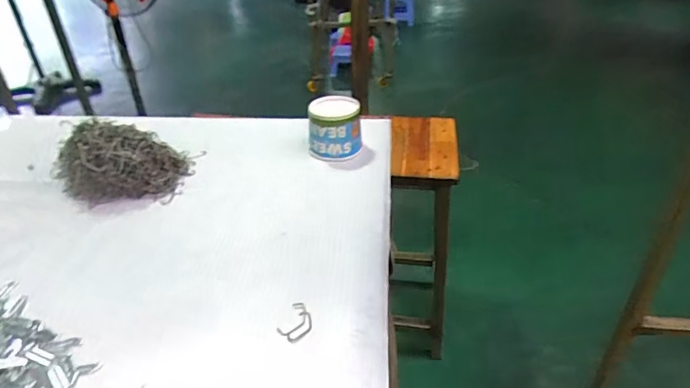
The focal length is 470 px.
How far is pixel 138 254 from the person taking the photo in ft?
1.892

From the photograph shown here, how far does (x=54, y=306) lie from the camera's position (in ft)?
1.644

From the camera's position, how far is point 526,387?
4.025ft

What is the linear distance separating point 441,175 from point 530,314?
0.691m

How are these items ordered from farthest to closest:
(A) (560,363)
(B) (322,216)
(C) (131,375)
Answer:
(A) (560,363), (B) (322,216), (C) (131,375)

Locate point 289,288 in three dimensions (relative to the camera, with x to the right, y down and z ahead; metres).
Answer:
(-0.060, 0.103, 0.510)

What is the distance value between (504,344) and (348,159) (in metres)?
0.948

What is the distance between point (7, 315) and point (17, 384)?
105mm

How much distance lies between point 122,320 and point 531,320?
125.6cm

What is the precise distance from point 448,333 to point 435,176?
0.583 meters

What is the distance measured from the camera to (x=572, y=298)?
1474 mm

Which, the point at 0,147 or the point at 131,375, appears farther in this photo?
the point at 0,147

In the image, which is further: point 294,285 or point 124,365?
point 294,285

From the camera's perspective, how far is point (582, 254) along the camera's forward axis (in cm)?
157.7

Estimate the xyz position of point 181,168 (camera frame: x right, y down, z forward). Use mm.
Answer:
(-251, -39, 717)

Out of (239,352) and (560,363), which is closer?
(239,352)

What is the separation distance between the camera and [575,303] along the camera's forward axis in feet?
4.803

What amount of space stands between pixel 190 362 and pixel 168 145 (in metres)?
0.404

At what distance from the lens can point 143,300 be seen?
1.679ft

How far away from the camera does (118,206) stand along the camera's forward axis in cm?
65.2

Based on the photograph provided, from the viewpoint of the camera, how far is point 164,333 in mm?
469

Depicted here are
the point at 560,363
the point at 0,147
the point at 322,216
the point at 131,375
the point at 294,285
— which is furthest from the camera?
the point at 560,363

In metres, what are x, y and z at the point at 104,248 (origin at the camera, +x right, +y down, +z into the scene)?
(-0.301, 0.068, 0.587)
